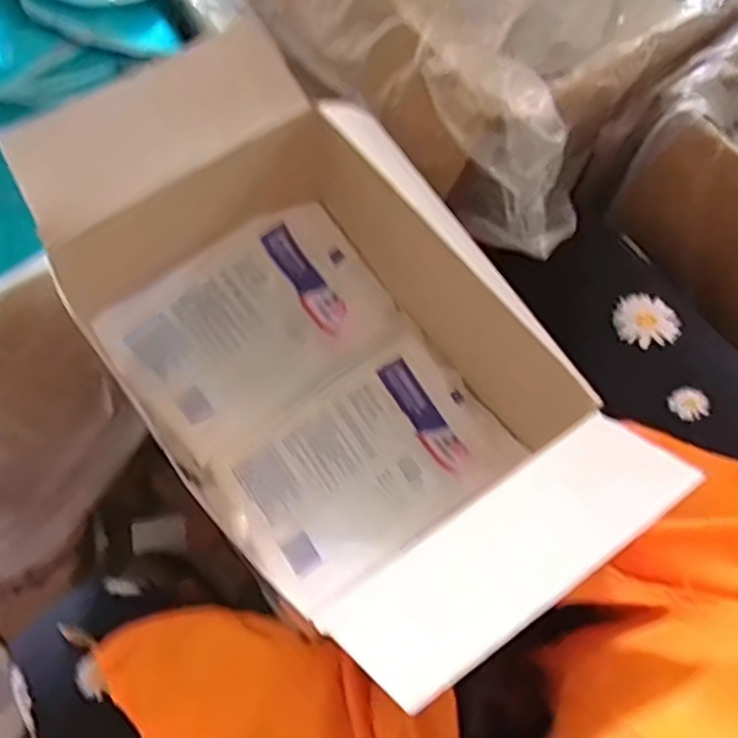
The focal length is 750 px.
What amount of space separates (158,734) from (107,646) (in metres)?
0.061

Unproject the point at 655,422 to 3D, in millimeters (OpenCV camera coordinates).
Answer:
(187, 35, 490)

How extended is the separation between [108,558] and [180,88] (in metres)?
0.619

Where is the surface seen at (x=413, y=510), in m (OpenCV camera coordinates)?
(0.029, 0.092, 0.485)

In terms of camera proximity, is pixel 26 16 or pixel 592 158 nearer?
pixel 26 16

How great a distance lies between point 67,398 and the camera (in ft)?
1.796

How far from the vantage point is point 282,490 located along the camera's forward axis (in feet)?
1.617

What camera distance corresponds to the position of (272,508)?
0.488 metres

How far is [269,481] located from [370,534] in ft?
0.246

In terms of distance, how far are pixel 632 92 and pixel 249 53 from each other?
1.030 feet

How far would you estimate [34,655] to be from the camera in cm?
45.7

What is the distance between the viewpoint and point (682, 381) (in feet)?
1.649

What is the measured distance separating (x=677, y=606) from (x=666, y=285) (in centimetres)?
24.5

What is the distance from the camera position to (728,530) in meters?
0.429

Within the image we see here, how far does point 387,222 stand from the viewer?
0.488 meters

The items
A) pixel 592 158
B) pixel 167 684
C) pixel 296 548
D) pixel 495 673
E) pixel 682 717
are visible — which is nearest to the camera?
pixel 682 717

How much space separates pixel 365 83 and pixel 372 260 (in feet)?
0.493

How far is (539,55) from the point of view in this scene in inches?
26.23

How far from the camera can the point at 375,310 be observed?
0.550m

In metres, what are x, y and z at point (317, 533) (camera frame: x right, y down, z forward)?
(-0.033, 0.106, 0.484)

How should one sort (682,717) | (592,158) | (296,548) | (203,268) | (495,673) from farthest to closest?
(592,158)
(203,268)
(296,548)
(495,673)
(682,717)

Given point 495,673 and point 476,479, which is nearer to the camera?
point 495,673

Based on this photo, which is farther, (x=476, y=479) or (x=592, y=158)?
(x=592, y=158)
